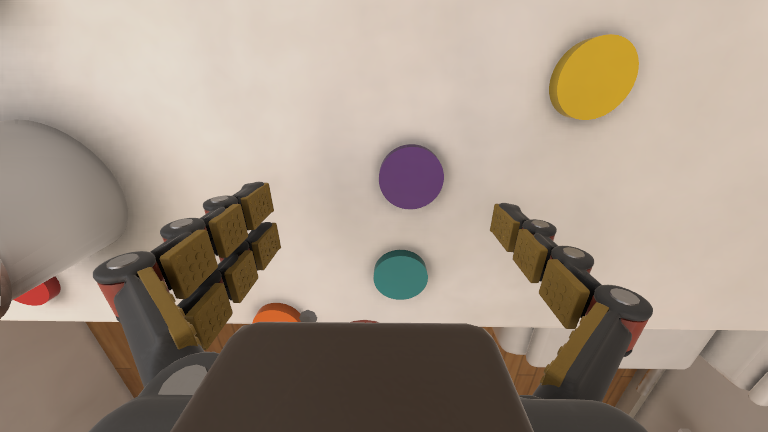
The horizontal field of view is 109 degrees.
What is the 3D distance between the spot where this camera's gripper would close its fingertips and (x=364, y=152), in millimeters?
61

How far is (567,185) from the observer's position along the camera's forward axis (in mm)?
213

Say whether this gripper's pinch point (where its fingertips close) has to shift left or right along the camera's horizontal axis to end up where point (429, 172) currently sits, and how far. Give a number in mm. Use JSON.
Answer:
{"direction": "right", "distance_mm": 34}

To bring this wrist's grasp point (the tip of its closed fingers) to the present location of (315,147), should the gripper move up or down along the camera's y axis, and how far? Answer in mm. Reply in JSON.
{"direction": "up", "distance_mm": 51}

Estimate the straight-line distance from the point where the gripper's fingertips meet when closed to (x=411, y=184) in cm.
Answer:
4.8

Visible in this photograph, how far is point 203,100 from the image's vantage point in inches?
7.53

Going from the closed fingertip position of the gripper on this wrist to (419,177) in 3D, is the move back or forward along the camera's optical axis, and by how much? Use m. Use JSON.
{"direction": "forward", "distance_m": 0.033}

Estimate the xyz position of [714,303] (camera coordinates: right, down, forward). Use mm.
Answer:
(314, 83, 261)

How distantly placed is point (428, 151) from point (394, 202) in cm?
4.6

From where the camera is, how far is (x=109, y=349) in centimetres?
158.2

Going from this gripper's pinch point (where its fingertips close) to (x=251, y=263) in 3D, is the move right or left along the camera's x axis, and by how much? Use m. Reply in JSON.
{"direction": "left", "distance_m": 0.067}

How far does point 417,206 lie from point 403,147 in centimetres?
4.6

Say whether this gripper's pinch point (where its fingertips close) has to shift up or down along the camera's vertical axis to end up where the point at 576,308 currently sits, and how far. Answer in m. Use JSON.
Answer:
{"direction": "down", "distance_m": 0.032}

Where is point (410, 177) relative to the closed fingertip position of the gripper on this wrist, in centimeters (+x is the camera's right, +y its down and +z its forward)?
(2.0, -2.8, 3.3)

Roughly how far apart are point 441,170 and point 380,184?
46 mm

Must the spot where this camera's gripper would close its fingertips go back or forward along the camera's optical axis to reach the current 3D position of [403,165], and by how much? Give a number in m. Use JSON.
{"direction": "forward", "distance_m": 0.029}

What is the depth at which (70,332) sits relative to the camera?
55.94 inches

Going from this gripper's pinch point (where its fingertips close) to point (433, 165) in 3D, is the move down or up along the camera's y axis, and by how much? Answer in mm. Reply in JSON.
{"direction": "up", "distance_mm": 37}

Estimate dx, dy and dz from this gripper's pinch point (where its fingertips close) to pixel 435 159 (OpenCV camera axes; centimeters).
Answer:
(3.7, -4.0, 2.7)

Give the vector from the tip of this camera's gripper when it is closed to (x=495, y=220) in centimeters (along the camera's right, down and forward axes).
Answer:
(6.6, 0.2, -0.6)
